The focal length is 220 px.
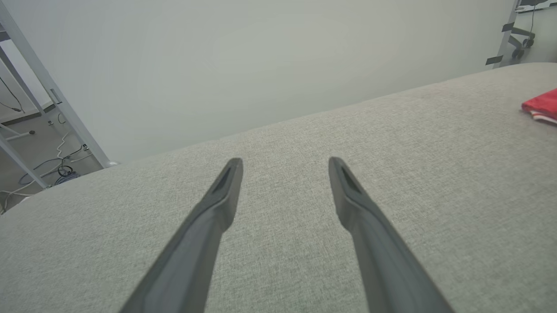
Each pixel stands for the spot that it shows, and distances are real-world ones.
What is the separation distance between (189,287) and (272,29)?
0.519 metres

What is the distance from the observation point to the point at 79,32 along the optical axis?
40.3 centimetres

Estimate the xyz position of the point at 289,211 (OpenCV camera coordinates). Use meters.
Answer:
(0.009, 0.047, 0.188)

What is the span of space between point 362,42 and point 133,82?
0.553 m

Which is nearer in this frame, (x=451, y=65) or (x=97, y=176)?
(x=97, y=176)

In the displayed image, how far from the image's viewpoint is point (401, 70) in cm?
59.0

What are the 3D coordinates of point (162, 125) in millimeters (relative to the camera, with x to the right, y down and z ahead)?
(-296, -79, 548)

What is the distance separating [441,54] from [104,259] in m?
0.820

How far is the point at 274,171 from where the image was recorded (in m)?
0.236

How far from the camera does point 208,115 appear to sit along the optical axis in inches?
21.86

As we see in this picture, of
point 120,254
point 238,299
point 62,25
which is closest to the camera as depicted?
point 238,299

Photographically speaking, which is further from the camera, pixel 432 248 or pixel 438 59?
pixel 438 59

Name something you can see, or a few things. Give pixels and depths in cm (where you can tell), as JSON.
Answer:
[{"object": "pale wall", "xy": [258, 64], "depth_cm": 50.7}, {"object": "garment", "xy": [543, 104]}]

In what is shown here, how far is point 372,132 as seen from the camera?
0.874 ft

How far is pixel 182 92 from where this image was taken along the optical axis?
1.669 ft

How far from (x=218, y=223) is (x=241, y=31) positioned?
0.488m

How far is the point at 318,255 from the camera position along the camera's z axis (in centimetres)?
15.4

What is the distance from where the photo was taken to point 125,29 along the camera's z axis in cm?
41.6
